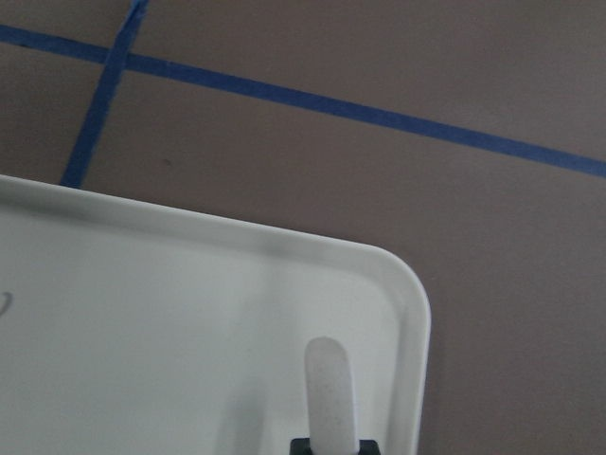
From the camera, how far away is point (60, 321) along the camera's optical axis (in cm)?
19.3

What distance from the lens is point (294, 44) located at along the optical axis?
9.82 inches

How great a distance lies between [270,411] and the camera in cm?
19.5

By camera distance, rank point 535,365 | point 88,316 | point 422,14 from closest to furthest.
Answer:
point 88,316, point 535,365, point 422,14

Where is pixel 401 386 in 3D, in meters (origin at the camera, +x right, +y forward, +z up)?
(0.045, 0.205, -0.072)

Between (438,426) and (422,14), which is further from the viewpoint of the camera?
(422,14)

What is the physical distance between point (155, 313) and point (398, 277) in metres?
0.115

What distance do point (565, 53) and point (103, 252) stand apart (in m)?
0.291

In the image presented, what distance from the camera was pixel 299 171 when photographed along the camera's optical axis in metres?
0.229

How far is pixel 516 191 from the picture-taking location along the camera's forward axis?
243 mm

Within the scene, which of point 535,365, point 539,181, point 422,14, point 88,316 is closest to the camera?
point 88,316

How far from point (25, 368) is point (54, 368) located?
0.039 ft

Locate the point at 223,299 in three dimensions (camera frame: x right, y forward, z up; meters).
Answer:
(-0.037, 0.205, -0.032)

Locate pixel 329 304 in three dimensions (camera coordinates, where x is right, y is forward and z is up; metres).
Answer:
(0.012, 0.211, -0.036)

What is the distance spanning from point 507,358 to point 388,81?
0.160m

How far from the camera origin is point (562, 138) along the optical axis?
25.6cm

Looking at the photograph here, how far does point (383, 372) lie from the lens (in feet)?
0.675

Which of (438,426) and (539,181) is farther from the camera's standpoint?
(539,181)

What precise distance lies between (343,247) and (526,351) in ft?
0.349

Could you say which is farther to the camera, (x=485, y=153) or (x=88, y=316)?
(x=485, y=153)

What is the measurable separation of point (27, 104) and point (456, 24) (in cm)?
24.4

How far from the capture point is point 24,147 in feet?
0.701

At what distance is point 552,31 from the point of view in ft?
0.907
